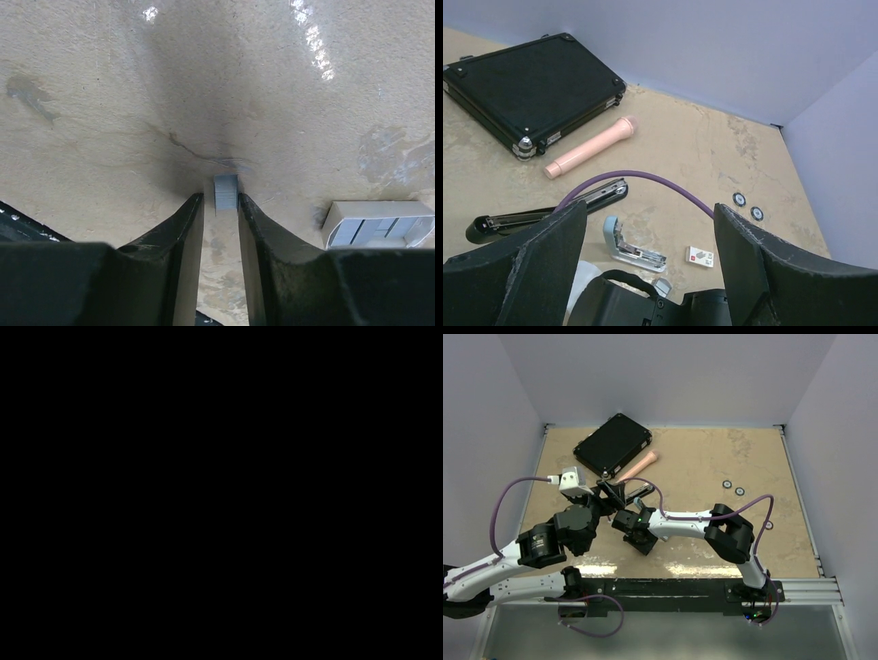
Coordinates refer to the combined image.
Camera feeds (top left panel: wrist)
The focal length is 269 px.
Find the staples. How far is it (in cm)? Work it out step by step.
Pixel: (226, 192)
Edges: (214, 193), (238, 191)
Apparent span = √((238 − 214)² + (193 − 191)²) = 24 px
Physical span ≈ 1.3 cm
Depth = focal length × physical span ÷ apparent span = 269 × 1.3 ÷ 24 = 14.6 cm
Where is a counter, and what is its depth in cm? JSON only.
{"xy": [102, 102], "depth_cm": 11.2}
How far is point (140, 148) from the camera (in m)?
0.128
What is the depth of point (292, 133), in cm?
12.5
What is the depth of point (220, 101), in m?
0.114
